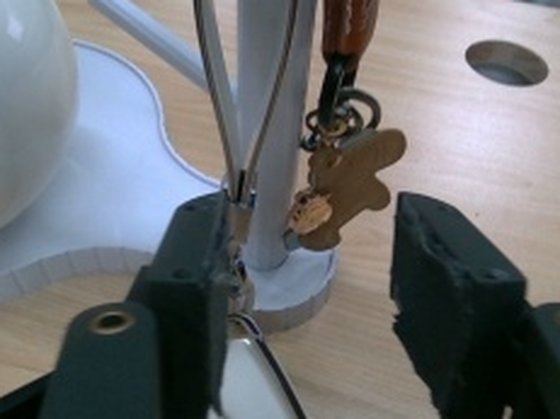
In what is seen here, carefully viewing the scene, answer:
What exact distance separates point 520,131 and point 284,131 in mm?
181

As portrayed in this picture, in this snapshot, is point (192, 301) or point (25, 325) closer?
point (192, 301)

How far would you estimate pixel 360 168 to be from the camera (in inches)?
6.62

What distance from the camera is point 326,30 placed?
0.13 m

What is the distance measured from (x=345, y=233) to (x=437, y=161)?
0.227 ft

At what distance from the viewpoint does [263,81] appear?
13.7 centimetres

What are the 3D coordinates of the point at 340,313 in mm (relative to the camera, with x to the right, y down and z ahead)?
(23, 40, 203)

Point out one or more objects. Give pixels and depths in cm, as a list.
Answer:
- small gingerbread-man charm [347, 180]: 17.1 cm
- white upright post [260, 39]: 12.9 cm

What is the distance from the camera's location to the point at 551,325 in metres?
0.07

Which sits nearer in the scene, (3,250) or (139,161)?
(3,250)

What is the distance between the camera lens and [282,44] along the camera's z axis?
12.4cm

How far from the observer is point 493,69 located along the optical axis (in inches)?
12.87

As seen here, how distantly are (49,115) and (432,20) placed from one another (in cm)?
27.0

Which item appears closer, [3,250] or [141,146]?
[3,250]

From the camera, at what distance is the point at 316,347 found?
0.633ft

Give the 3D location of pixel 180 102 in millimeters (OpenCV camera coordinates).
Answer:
(-53, -57, 281)

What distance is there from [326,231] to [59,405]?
0.457ft

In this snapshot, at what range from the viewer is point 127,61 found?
0.919ft
